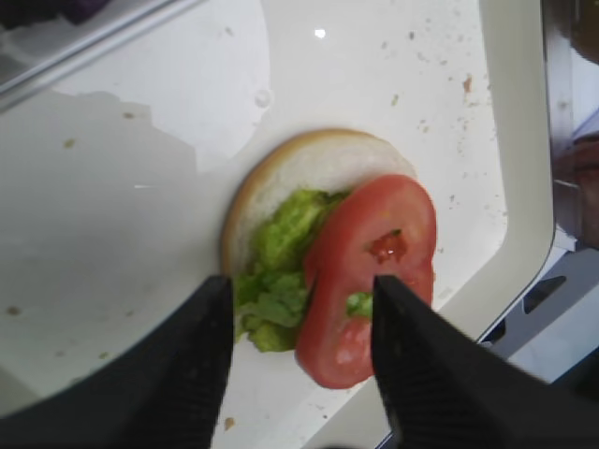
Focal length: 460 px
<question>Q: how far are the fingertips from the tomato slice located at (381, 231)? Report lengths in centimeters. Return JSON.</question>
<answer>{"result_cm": 5.4}</answer>
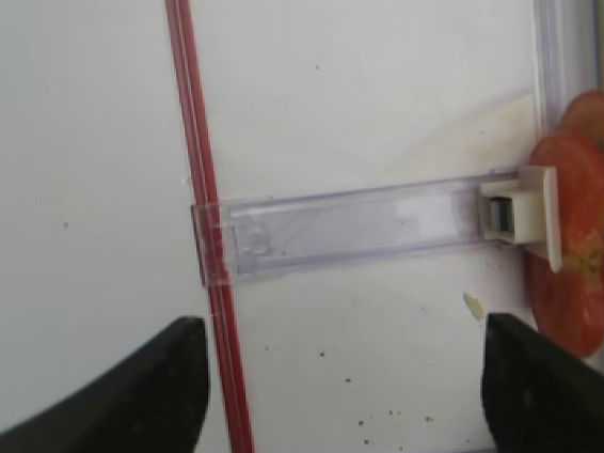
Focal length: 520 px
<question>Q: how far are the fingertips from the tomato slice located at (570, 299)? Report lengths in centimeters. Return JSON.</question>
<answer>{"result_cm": 12.4}</answer>
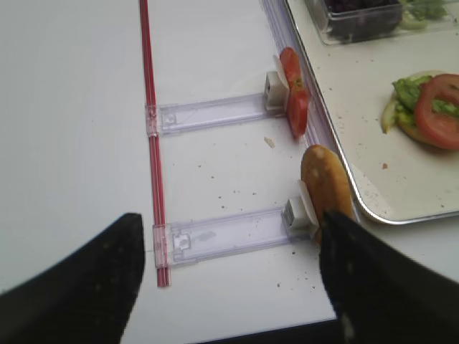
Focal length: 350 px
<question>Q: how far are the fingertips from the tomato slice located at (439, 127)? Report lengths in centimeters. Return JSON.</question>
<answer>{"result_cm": 30.8}</answer>
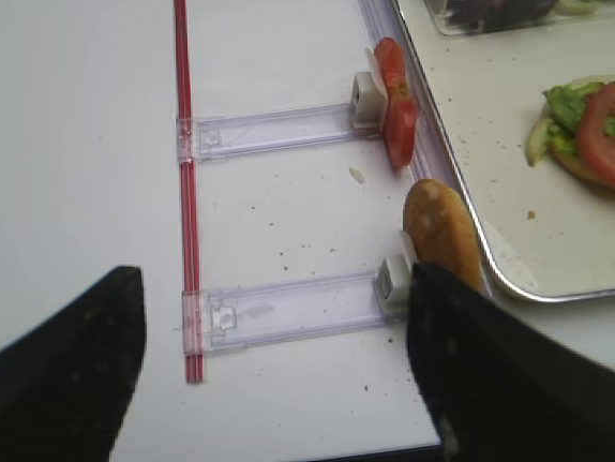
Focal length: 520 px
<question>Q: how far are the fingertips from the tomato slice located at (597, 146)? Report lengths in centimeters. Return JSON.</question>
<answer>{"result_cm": 31.2}</answer>
